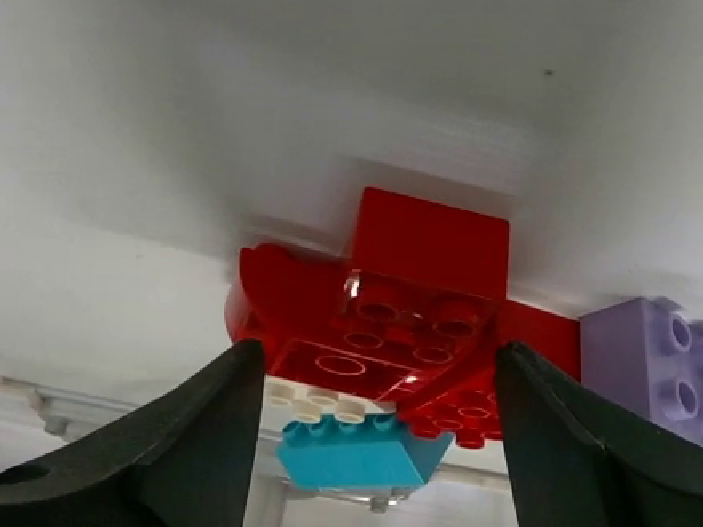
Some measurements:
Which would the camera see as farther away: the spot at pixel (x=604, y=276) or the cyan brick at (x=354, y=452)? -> The cyan brick at (x=354, y=452).
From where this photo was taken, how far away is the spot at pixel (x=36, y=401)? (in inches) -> Roughly 13 in from the viewpoint.
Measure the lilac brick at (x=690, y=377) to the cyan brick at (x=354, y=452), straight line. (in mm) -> 111 mm
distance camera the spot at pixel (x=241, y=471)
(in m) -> I'd estimate 0.12 m.
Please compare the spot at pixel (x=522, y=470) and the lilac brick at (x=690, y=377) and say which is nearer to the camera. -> Should be the spot at pixel (x=522, y=470).
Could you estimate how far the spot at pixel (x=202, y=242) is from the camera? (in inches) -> Estimated at 6 in.
